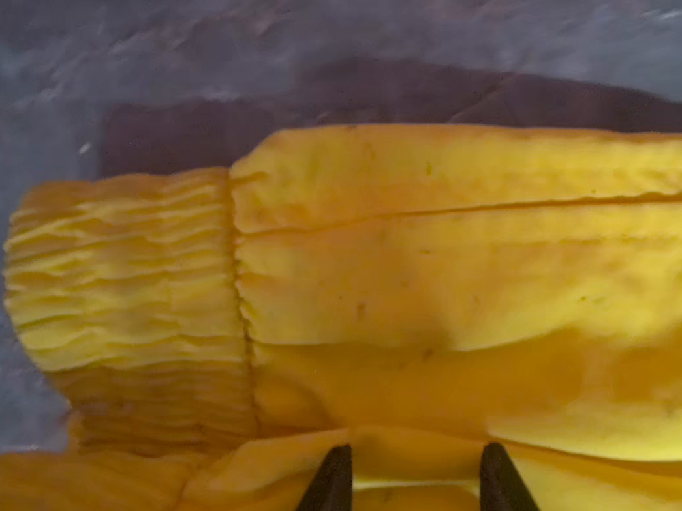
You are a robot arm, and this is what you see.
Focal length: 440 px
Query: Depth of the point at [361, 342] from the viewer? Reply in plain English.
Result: It's about 11.7 cm away.
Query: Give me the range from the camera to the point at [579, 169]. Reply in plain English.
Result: About 10.1 cm.
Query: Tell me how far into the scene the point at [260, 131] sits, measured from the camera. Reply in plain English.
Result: The camera is 12.7 cm from the point at [260, 131].
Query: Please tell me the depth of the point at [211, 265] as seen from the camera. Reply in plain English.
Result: Its depth is about 11.6 cm.
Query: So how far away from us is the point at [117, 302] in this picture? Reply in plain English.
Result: I'd say 11.9 cm.
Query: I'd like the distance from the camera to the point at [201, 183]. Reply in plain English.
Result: Around 11.7 cm.
